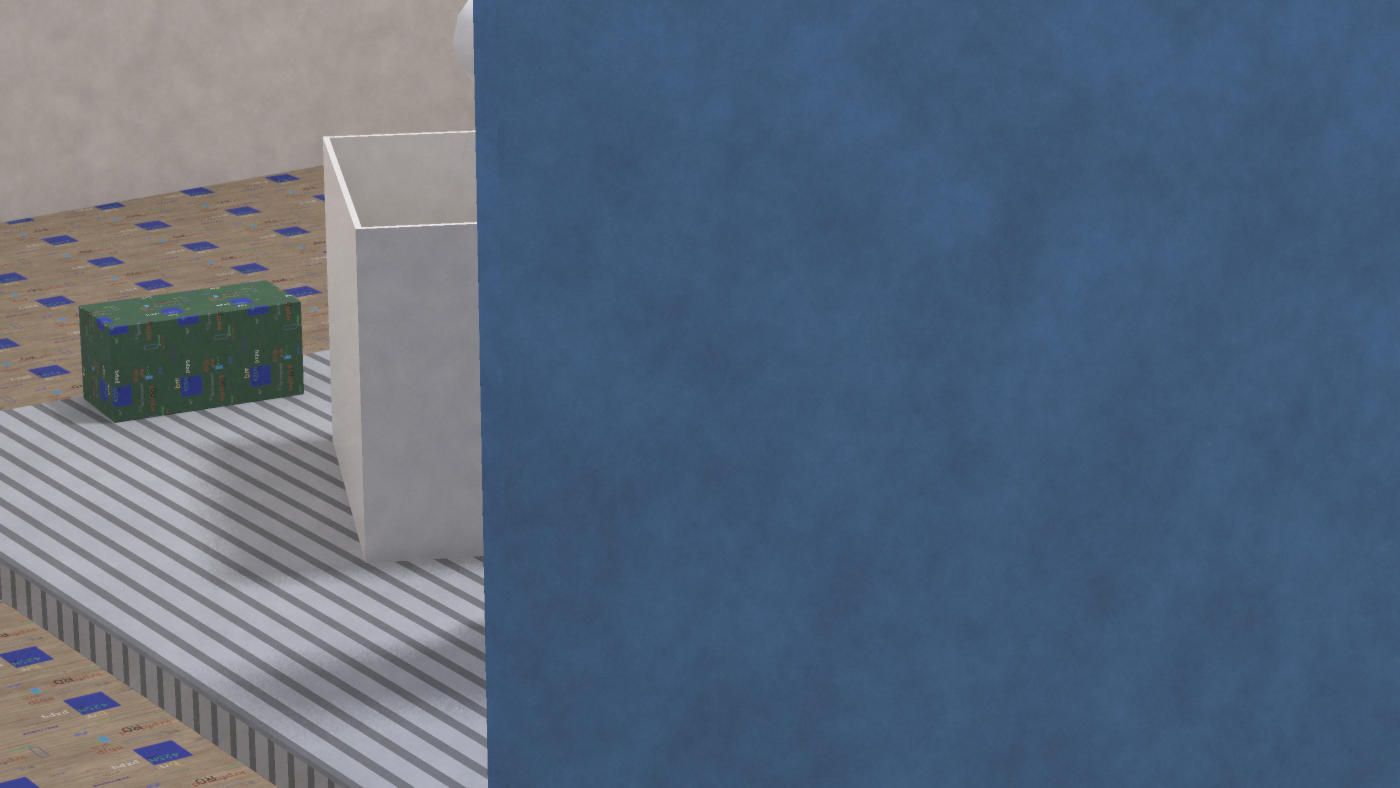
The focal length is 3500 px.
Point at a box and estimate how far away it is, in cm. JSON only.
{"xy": [191, 350], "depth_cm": 253.3}
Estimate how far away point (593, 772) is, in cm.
175.8
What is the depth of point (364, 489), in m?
2.222
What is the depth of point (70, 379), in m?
5.141
